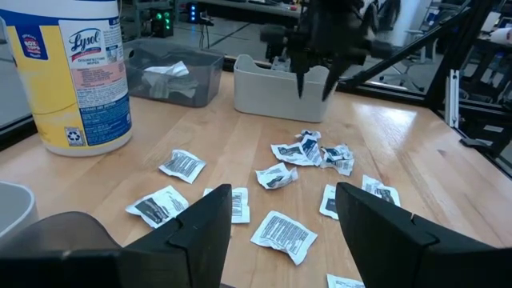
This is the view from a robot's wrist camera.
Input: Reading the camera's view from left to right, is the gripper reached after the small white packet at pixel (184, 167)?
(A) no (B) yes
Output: B
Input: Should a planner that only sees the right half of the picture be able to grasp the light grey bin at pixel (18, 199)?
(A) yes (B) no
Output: B
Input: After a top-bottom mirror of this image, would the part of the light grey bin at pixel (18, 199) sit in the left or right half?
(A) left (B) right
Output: A
